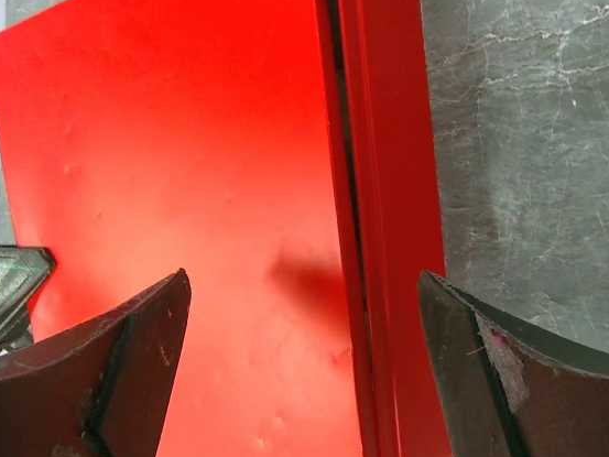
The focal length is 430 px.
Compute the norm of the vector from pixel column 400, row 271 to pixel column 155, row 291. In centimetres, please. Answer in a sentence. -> The direct distance between pixel column 400, row 271 and pixel column 155, row 291 works out to 8.4 centimetres.
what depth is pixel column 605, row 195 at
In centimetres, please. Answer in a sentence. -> Pixel column 605, row 195 has a depth from the camera of 16.1 centimetres.
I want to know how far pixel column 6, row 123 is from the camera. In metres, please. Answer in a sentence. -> Pixel column 6, row 123 lies at roughly 0.233 metres from the camera.
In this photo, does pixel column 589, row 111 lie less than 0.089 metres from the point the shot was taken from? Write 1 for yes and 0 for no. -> 0
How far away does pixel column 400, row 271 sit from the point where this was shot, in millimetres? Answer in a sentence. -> Along the camera's viewing axis, pixel column 400, row 271 is 156 millimetres out.
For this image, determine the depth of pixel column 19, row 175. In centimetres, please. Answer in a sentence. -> Pixel column 19, row 175 appears at a camera distance of 23.5 centimetres.
